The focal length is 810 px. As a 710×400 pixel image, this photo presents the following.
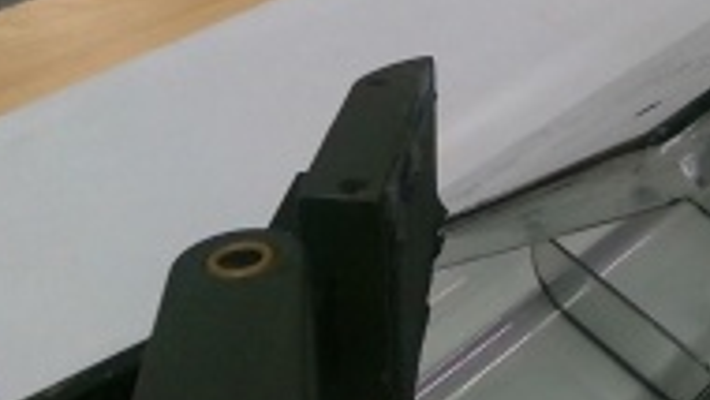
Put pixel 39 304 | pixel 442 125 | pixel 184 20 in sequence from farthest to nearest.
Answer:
1. pixel 184 20
2. pixel 442 125
3. pixel 39 304

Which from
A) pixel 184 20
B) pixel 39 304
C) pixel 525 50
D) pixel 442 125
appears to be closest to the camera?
pixel 39 304

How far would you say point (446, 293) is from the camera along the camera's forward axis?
231 millimetres

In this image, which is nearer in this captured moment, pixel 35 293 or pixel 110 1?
pixel 35 293

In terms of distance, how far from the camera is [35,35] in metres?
0.372

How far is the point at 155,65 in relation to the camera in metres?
0.314

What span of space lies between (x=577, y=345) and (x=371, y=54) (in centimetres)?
14.2

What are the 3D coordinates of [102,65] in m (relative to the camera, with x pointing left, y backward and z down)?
(0.102, -0.355, -0.057)

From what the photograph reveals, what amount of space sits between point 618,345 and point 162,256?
0.132 metres

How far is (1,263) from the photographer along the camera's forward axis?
25.7 centimetres

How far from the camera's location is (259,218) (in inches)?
10.14

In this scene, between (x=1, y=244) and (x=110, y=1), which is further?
(x=110, y=1)

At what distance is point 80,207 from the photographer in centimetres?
26.9

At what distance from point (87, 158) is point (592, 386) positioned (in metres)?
0.177

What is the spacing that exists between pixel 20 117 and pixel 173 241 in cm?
8.7

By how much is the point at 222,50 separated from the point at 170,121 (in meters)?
0.041

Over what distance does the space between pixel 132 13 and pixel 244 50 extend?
88mm

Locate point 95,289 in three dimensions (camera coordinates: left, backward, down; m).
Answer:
(0.071, -0.246, 0.024)

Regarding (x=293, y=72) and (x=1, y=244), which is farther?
(x=293, y=72)

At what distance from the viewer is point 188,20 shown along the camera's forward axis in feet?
1.216

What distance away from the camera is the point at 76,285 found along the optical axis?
0.249 m

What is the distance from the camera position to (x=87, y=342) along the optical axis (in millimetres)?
235

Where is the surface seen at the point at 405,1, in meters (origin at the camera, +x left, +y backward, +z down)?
(-0.021, -0.329, -0.081)
